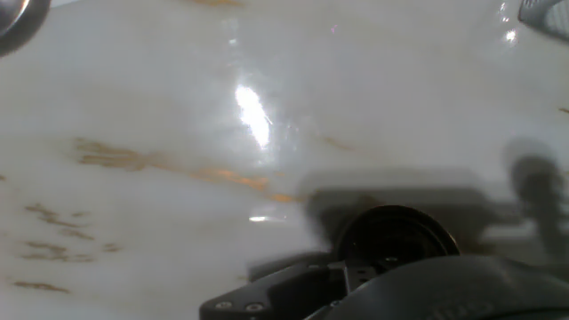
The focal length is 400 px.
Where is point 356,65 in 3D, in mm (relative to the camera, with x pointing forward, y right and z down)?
(214, 35, -51)

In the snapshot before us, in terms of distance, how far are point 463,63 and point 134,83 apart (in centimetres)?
17.5

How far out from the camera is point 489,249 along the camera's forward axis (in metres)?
0.22

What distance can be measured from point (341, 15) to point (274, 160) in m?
0.09

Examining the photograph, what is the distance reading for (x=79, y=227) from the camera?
0.21m

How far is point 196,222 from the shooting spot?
212mm

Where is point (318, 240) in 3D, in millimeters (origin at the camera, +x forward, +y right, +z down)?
(214, 15, 42)

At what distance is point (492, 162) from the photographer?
0.22 metres

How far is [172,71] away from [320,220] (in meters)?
0.11

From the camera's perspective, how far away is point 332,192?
8.42 inches

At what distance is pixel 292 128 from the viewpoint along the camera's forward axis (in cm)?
21.3

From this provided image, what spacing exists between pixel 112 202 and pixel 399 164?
0.500ft

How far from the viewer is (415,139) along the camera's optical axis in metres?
0.21

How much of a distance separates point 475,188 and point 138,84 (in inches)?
7.35

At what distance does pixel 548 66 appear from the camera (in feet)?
0.71

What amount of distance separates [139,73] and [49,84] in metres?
0.05

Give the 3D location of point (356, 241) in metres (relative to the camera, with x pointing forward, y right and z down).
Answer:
(0.205, 0.034, 0.041)

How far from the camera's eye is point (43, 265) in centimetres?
20.9
